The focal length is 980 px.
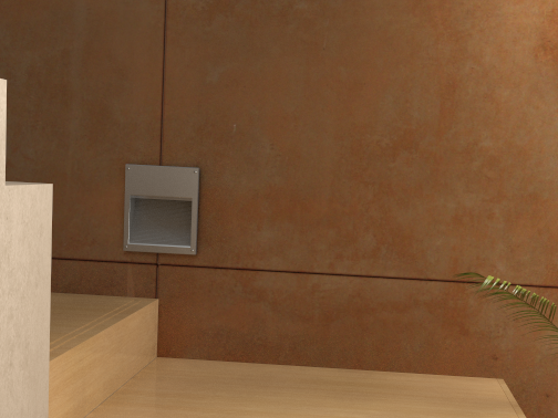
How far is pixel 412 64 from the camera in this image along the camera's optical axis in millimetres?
2880

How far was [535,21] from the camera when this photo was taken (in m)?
2.84

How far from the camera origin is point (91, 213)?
2994 mm

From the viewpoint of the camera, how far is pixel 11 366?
1781 mm

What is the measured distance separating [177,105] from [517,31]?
3.32 ft

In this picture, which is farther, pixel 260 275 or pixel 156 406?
pixel 260 275

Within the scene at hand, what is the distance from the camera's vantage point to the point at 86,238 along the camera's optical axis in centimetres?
300

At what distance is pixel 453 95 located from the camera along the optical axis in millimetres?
2873

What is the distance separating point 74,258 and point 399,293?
3.24 ft

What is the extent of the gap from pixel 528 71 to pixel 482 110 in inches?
6.7

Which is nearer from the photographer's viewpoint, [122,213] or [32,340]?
[32,340]

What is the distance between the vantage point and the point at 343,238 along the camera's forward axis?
9.57 feet

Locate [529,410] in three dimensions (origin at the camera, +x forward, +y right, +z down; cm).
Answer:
(288, 75, 60)

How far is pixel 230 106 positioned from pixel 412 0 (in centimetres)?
61

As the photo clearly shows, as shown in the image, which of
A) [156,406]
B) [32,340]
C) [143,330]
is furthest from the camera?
[143,330]

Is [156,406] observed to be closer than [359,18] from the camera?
Yes

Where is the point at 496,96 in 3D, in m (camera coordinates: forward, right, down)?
(2.86, 0.63, -0.32)

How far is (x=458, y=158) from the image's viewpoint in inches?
113

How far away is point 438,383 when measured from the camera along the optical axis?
279 centimetres

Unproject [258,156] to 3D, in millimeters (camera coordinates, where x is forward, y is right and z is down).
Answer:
(2934, -60, -154)

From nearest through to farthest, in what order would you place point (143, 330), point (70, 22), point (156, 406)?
1. point (156, 406)
2. point (143, 330)
3. point (70, 22)

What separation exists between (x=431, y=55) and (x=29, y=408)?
1.59 m

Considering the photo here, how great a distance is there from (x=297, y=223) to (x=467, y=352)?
638mm
